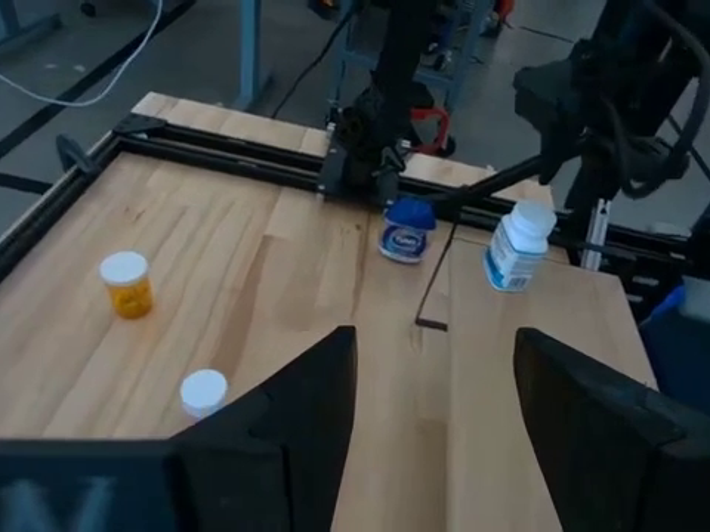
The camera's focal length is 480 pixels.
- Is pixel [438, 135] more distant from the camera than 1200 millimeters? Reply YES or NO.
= YES
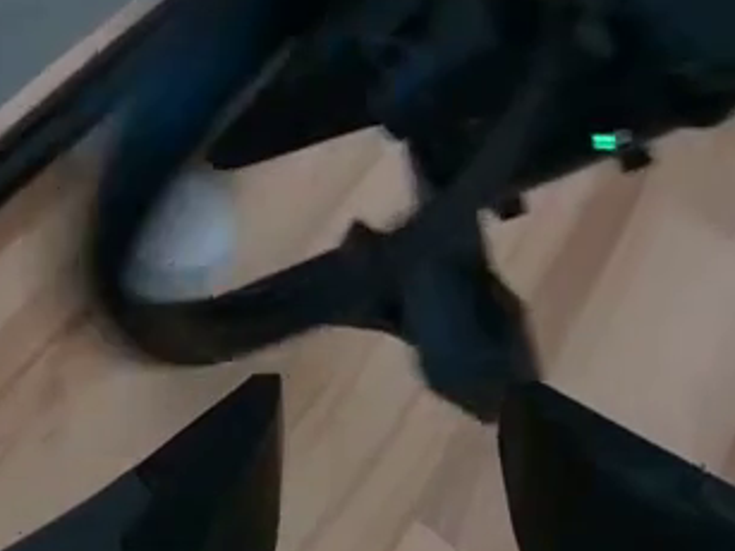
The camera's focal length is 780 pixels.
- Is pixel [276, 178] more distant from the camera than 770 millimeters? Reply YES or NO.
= NO
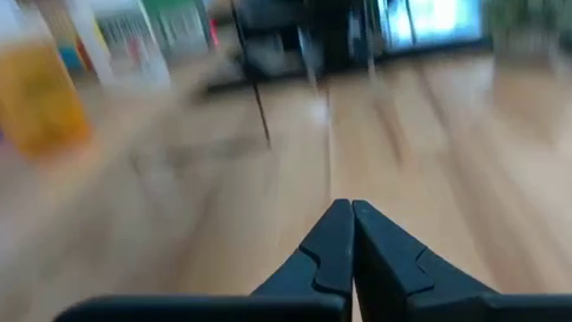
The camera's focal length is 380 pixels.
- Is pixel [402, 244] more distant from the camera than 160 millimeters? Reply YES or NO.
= NO
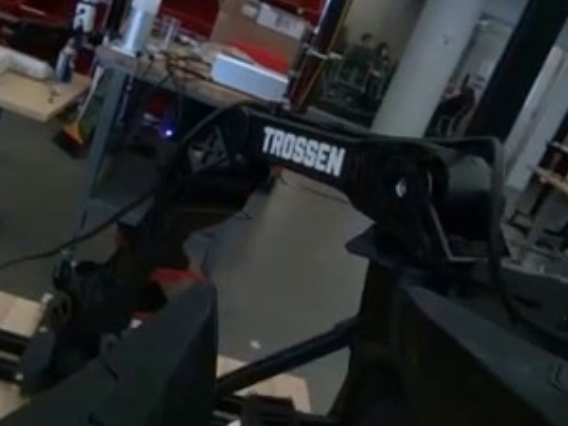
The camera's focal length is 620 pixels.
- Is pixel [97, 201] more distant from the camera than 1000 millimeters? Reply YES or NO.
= YES
